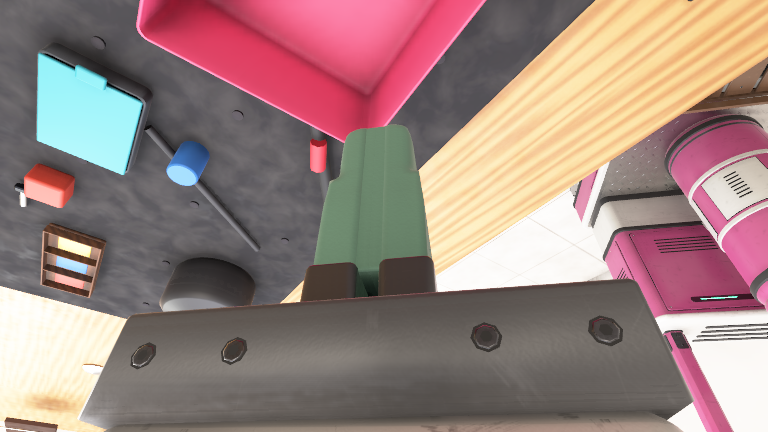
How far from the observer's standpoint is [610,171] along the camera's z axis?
120.2 cm

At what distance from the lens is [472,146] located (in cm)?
53.5

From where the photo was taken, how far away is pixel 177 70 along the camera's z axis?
0.453 m

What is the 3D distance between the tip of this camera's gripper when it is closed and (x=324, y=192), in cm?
45.1

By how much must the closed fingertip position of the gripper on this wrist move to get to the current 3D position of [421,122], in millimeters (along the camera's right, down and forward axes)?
(48, -107, 368)

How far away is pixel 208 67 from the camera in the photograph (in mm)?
336

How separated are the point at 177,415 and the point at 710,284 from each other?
1.325 m

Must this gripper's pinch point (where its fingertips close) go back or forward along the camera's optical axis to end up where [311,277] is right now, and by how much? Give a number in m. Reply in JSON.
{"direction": "back", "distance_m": 0.050}

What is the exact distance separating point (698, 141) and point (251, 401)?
4.291 feet

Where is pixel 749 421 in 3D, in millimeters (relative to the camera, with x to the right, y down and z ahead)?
(1320, 742, 1381)

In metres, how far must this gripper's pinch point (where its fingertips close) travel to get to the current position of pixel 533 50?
0.377

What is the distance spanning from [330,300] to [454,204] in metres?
0.568

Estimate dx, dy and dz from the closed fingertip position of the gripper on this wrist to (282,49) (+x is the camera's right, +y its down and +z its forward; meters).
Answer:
(-0.112, -0.167, 0.287)

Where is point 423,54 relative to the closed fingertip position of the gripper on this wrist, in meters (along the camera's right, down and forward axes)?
(0.036, -0.134, 0.223)

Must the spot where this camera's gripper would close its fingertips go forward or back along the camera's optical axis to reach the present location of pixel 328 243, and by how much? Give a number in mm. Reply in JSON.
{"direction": "back", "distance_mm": 43}

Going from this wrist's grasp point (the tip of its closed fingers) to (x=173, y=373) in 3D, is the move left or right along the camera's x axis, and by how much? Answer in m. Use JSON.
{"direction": "left", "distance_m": 0.037}

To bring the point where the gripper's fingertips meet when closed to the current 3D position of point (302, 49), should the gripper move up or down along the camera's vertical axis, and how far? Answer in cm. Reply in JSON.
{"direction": "up", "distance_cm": 17.0}

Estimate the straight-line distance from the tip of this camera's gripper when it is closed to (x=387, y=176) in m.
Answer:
0.031

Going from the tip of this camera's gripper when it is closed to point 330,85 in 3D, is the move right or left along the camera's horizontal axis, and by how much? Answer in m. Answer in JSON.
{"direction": "left", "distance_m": 0.061}

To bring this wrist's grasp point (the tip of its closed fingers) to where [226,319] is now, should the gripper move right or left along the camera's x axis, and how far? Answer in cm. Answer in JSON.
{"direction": "left", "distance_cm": 3.0}
